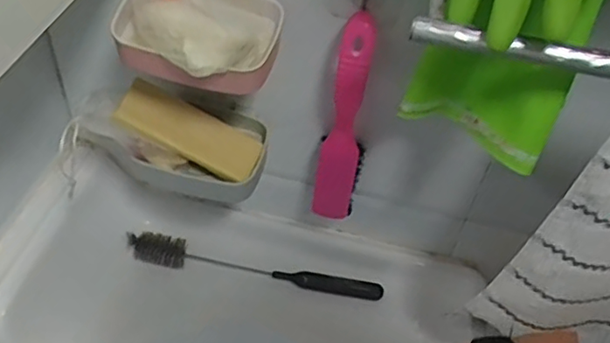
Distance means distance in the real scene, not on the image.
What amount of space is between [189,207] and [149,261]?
0.075 meters

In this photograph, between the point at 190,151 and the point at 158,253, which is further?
the point at 158,253

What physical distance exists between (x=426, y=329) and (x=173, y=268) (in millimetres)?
292

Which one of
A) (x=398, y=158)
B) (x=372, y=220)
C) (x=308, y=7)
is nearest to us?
(x=308, y=7)

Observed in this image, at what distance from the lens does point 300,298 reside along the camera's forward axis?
68.6 centimetres

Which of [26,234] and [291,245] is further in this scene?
[291,245]

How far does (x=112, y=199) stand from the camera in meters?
0.692

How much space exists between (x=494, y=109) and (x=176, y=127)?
272 millimetres

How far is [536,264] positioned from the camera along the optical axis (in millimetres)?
458

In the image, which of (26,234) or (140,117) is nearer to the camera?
(140,117)

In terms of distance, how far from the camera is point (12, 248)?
60.0 cm

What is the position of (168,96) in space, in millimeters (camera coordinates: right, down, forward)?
(-127, -69, 564)

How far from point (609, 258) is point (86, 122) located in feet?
1.424

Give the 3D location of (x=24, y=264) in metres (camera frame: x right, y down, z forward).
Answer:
(-0.280, 0.093, 0.605)

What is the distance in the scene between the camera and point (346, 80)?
0.507m

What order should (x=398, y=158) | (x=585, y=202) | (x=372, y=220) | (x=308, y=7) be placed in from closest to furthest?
1. (x=585, y=202)
2. (x=308, y=7)
3. (x=398, y=158)
4. (x=372, y=220)

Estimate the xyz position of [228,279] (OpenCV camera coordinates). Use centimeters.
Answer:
(-8.7, 12.2, 68.9)

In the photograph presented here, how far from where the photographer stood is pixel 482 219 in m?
0.650

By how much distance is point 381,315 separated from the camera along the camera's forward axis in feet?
2.241

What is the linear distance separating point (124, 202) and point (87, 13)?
0.222 metres

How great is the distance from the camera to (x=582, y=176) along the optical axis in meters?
0.395

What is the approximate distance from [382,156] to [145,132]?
0.231 metres

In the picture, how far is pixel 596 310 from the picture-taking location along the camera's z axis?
0.501 metres
